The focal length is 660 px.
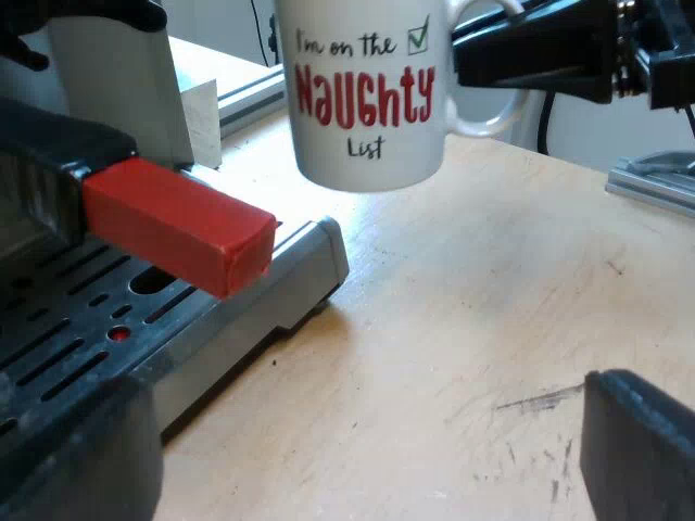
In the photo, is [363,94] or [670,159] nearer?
[363,94]

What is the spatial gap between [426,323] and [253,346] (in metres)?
0.121

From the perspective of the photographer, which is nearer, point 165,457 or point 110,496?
point 110,496

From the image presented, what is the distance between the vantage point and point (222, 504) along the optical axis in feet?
1.031

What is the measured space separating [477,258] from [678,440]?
0.412 meters

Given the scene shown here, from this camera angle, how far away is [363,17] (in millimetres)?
275

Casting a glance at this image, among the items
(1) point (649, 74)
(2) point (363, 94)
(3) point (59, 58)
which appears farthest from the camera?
(3) point (59, 58)

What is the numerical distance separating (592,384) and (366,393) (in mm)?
272

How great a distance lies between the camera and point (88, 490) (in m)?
0.096

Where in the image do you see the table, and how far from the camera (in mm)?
(489, 326), 433 mm

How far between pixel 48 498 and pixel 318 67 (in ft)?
0.789

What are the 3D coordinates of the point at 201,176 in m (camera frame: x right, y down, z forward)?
(-0.105, -0.068, 0.448)

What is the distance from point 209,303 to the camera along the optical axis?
34.2cm

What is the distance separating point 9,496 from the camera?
79mm

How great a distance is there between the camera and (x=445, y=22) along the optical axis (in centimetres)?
29.4

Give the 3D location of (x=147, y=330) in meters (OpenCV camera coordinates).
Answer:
(-0.102, 0.026, 0.323)

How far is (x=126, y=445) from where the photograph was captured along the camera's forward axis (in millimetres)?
108

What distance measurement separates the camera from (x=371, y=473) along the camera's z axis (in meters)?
0.334
